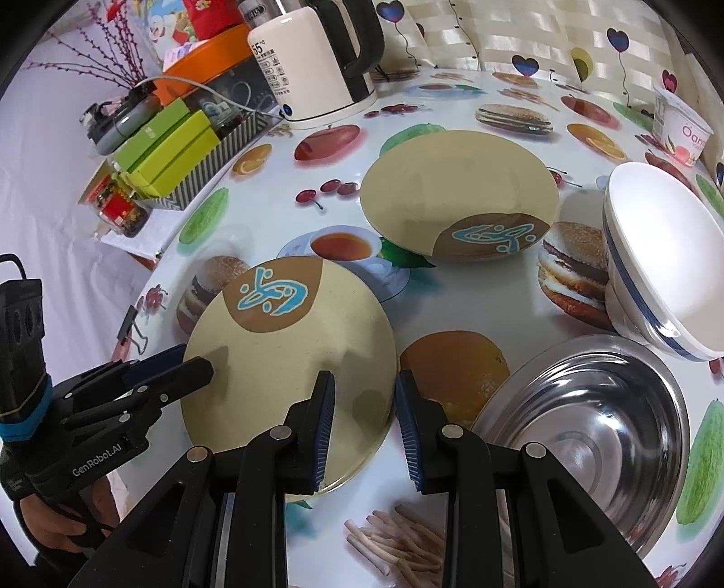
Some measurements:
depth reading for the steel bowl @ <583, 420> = 10 cm
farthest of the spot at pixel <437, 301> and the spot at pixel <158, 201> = The spot at pixel <158, 201>
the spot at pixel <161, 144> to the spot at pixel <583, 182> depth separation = 13 cm
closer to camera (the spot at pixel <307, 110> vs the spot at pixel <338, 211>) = The spot at pixel <338, 211>
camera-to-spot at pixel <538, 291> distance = 14 cm
